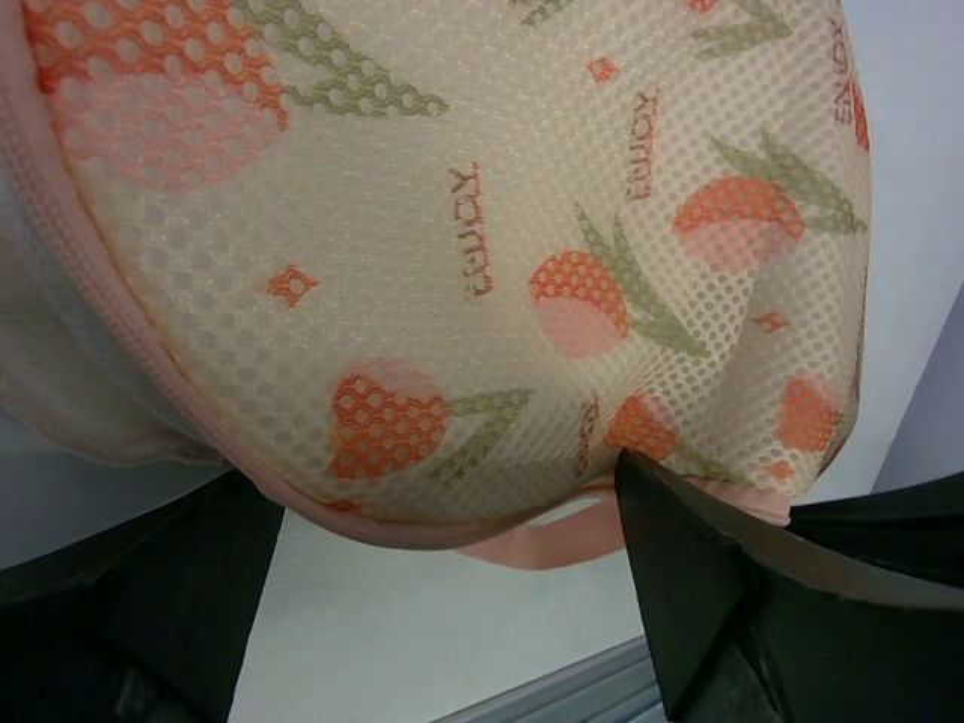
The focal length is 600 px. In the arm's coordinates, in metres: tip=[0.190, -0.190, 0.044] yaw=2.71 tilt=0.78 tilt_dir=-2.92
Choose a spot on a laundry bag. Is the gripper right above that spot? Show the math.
Laundry bag: at (430, 255)
Spot straight below the gripper: (445, 467)
Error right in the image ≈ -0.010 m
Error up in the image ≈ 0.056 m
Image right, in the arm's axes = (cos(yaw), sin(yaw)) = (cos(2.71), sin(2.71)) = (-0.908, 0.418)
Image up, in the arm's axes = (-sin(yaw), cos(yaw)) = (-0.418, -0.908)
Move = error right × image right + error up × image up = -0.010 × (-0.908, 0.418) + 0.056 × (-0.418, -0.908) = (-0.014, -0.055) m
Target = tip + move = (0.190, -0.190) + (-0.014, -0.055) = (0.176, -0.245) m
Distance to move = √((-0.014)² + (-0.055)²) = 0.057 m
Lined up (within 0.02 m)? 0.057 ≥ 0.02, so no
